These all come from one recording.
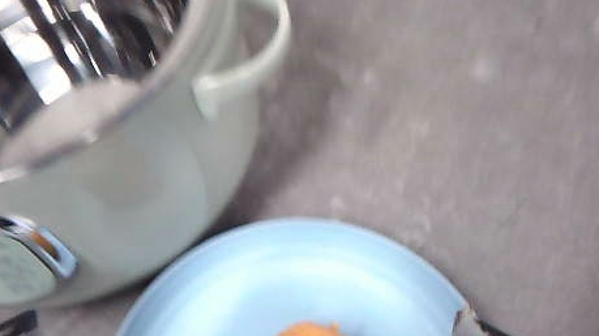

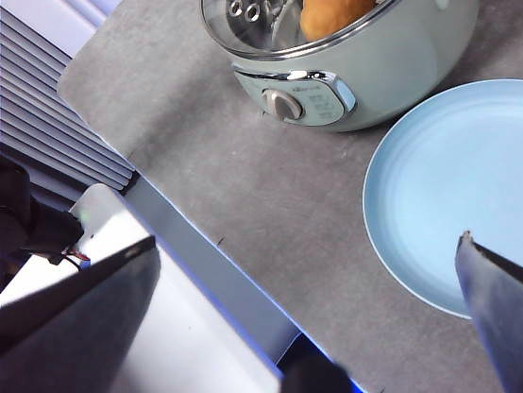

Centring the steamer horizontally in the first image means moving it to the right.
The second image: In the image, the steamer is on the right.
